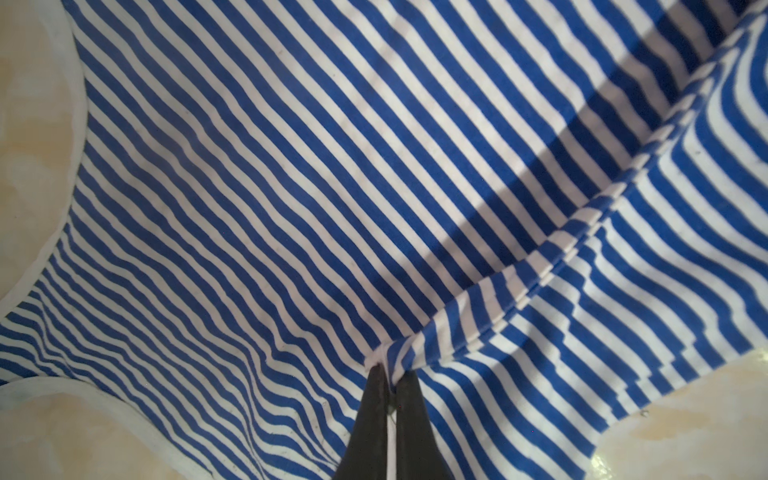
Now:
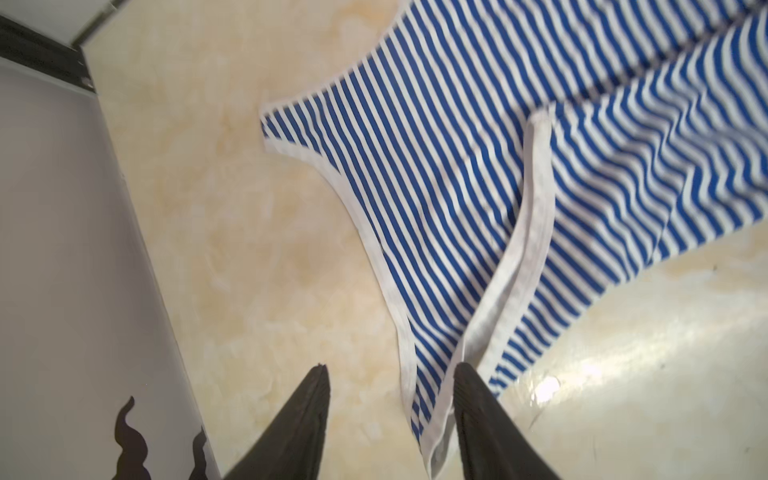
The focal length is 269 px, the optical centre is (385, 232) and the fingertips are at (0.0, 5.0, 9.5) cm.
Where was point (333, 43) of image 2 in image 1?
[15, 204]
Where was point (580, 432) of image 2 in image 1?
out of view
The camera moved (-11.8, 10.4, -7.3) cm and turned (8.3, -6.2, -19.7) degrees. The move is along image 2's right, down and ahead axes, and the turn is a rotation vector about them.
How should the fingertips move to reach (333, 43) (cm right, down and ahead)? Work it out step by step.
Match in image 1: (15, 204)
Lens distortion: small
With the camera's turn undone = (15, 204) rotated by (-8.3, 6.2, 19.7) degrees = (117, 143)
Parallax in x = 117 − 333 = -216 px
Pixels from centre = 117 − 385 = -268 px
Depth = (focal length × move right − pixels from centre × move ahead) ÷ parallax = (269 × (-11.8) − (-268) × (-7.3)) ÷ (-216) = (-3174.2 − 1956.4) ÷ (-216) = -5130.6 ÷ (-216) = 23.8 cm
Right of the camera ≈ -4.6 cm
Down from the camera ≈ -15.7 cm
From the fingertips = (right, down, depth) − fingertips = (-4.6, -15.7, 23.8) − (0.0, 5.0, 9.5) = (-4.6, -20.7, 14.3) cm
Is that point where the fingertips would close? no
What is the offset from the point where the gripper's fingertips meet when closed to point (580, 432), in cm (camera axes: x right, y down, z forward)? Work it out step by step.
Match in image 1: out of view, so can't triangulate
Depth ≈ 18.2 cm
Right of the camera ≈ 13.2 cm
Down from the camera ≈ 12.7 cm
From the fingertips = (right, down, depth) − fingertips = (13.2, 12.7, 18.2) − (0.0, 5.0, 9.5) = (13.2, 7.7, 8.7) cm
Is that point where the fingertips would close? no
